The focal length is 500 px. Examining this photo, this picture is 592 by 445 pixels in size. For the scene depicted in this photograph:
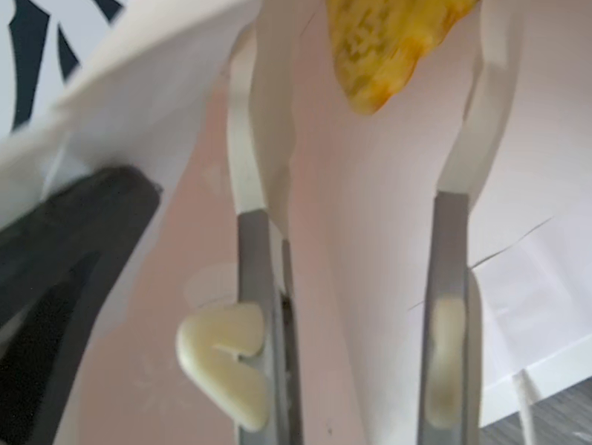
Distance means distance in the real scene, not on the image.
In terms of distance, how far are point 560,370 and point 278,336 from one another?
0.144 meters

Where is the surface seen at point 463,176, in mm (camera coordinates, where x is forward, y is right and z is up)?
(97, 34, 9)

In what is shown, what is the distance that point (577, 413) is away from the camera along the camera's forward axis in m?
0.179

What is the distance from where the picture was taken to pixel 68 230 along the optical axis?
0.315 feet

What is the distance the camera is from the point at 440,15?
17.7 centimetres

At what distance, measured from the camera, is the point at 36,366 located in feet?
0.380

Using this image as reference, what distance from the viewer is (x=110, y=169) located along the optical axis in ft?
0.324

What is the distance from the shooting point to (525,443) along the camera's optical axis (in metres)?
0.196

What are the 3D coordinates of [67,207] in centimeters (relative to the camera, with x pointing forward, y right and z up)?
(9.4, -3.9, 0.3)

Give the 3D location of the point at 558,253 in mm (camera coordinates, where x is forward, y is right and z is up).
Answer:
(188, 105, -11)

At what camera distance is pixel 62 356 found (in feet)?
0.378

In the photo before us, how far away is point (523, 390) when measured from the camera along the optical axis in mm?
197

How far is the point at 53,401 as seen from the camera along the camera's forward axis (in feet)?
0.394

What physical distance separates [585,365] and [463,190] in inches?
4.87

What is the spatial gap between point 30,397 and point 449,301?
9.2 cm
